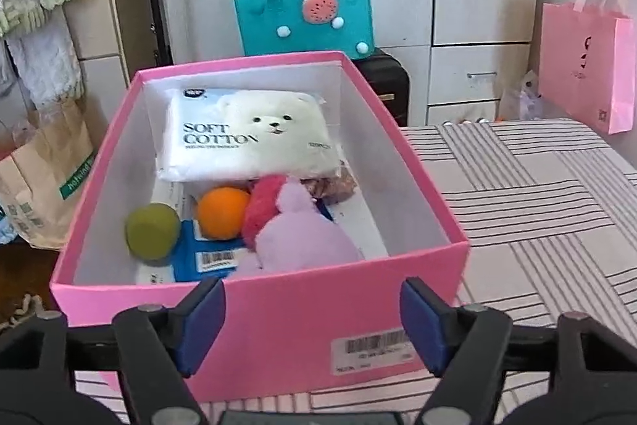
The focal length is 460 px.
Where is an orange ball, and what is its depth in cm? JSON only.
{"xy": [221, 209], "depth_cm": 33.6}
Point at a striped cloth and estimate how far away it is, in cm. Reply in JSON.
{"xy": [564, 225], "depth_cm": 37.5}
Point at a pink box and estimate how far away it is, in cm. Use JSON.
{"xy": [279, 343], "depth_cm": 22.1}
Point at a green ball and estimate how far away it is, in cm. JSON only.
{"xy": [152, 228], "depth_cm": 32.3}
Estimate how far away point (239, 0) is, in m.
0.89
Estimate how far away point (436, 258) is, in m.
0.20
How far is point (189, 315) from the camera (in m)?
0.10
